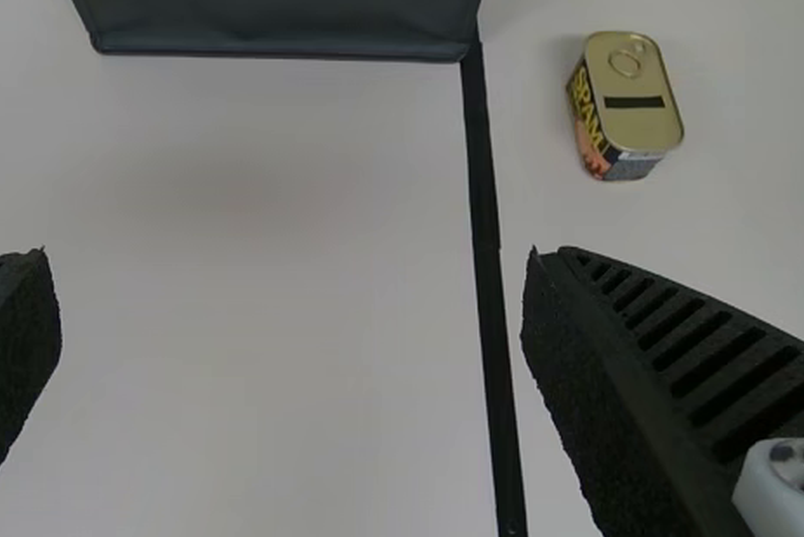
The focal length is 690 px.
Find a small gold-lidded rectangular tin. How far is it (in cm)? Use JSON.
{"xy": [622, 99], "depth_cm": 46.6}
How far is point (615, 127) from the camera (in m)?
0.456
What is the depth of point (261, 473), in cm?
40.3
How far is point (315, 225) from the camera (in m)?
0.471
